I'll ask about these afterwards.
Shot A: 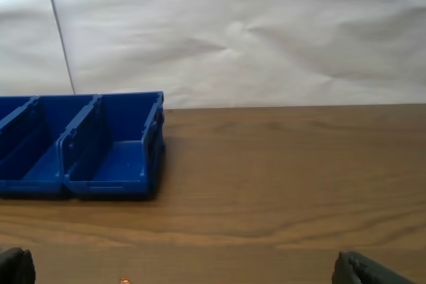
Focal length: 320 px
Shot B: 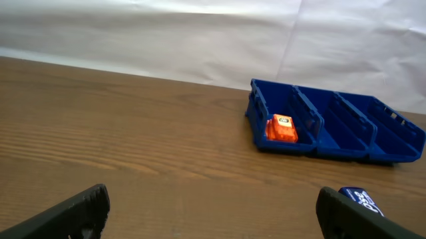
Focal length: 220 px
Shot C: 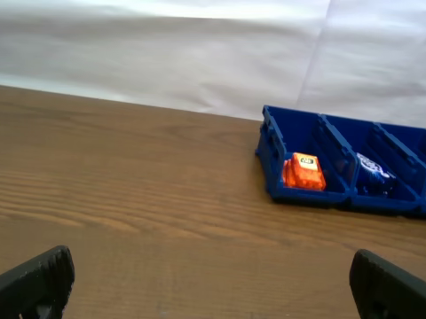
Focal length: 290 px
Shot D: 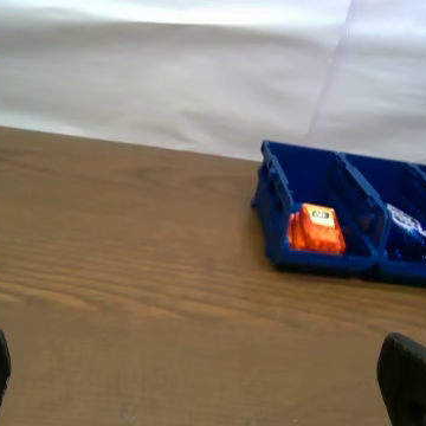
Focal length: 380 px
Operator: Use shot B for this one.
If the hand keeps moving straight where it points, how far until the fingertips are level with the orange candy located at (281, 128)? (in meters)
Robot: I'd say 0.279 meters.
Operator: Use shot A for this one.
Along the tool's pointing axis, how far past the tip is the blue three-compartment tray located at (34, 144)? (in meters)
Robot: Estimated 0.343 meters.
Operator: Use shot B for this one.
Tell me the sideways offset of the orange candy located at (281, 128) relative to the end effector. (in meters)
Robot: 0.114 meters to the right, roughly.
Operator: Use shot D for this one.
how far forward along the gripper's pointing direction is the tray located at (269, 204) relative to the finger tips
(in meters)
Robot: Roughly 0.321 meters ahead of the tips.
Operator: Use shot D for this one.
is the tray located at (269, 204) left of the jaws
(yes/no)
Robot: No
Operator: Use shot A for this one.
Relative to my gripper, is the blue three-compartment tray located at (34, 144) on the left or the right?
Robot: Going by the photo, left.
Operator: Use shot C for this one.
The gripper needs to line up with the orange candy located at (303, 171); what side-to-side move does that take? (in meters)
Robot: It comes to 0.115 meters to the right.
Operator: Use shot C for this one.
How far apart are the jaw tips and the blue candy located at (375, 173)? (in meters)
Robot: 0.390 meters from the fingertips.
